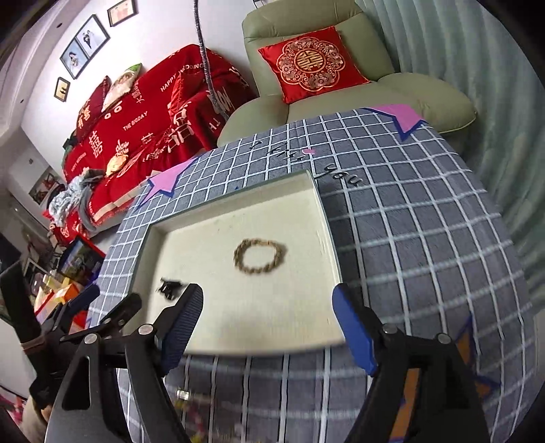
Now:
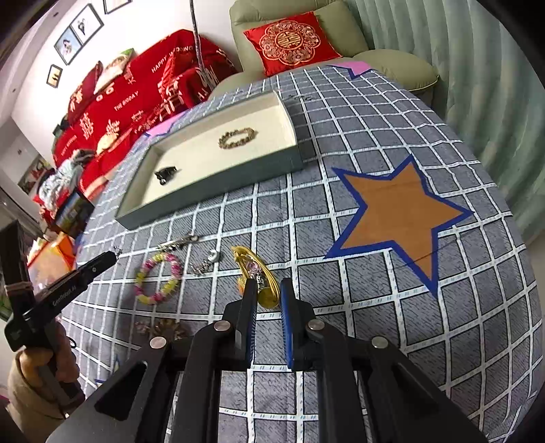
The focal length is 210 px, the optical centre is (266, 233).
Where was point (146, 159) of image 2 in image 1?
[147, 248]
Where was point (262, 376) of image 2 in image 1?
out of view
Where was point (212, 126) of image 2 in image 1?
[225, 211]
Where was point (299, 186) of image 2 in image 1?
[339, 372]
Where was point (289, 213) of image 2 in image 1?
[323, 406]
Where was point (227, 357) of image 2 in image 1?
on the gripper
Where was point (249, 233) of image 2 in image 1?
[277, 418]
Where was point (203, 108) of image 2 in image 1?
[213, 162]
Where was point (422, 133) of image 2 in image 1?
[488, 267]
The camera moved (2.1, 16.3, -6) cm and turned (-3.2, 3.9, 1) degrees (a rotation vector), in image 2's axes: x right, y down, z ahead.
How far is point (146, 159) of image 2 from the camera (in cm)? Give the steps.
Same point in image 1: (147, 248)
Lens distortion: too large to triangulate
Depth by eye ≈ 36.1 cm
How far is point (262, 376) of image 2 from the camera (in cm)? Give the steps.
Same point in image 1: out of view, so can't triangulate
Depth by eye ≈ 13.4 cm
